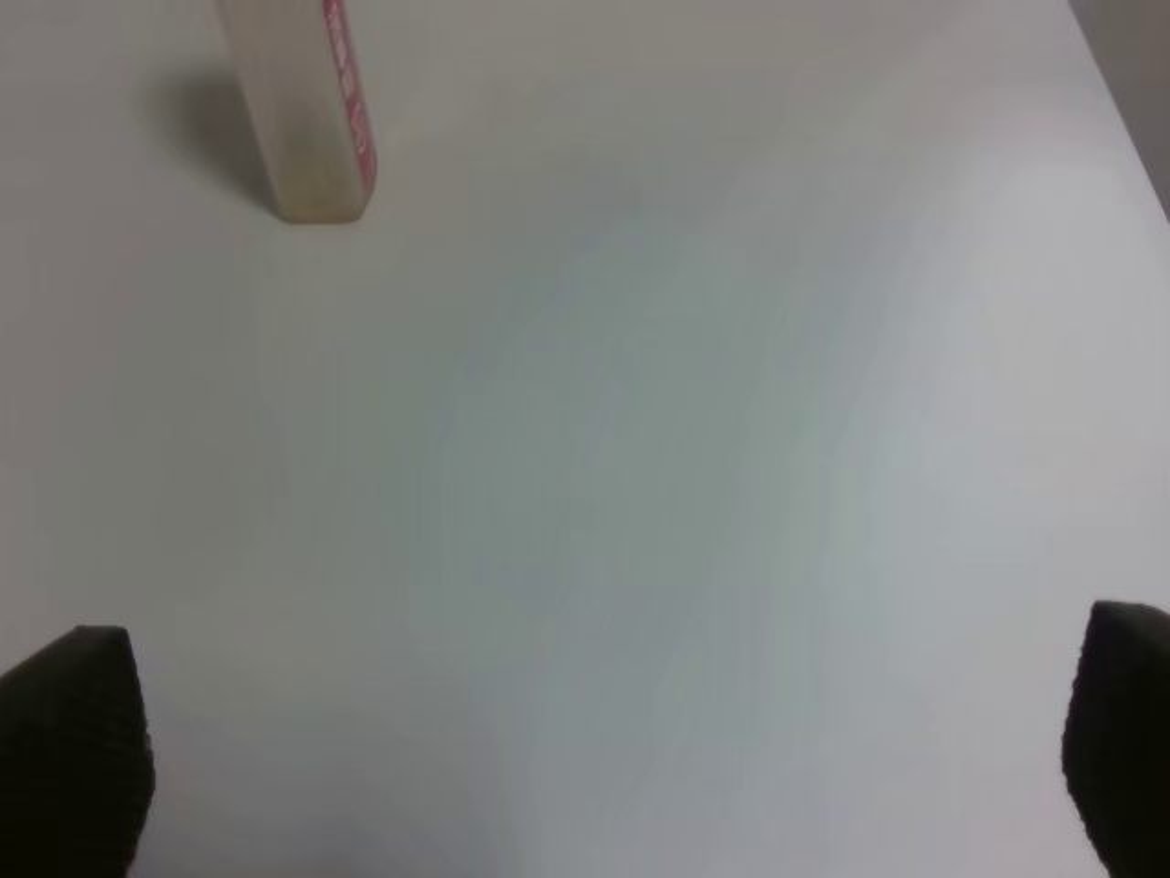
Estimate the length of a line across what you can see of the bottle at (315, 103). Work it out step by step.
True size ≈ 4.9 cm
Edges: (251, 118), (362, 93)
Size in pixels = √((362 - 251)² + (118 - 93)²) = 114 px
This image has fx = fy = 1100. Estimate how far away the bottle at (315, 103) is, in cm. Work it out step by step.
Distance = focal length · true size / size in pixels = 1100 · 4.9 / 114 = 47.3 cm
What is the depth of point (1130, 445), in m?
0.415
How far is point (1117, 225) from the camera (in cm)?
49.3
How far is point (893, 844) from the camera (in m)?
0.324
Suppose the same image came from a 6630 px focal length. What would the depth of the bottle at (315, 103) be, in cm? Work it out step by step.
Distance = focal length · true size / size in pixels = 6630 · 4.9 / 114 = 285.0 cm
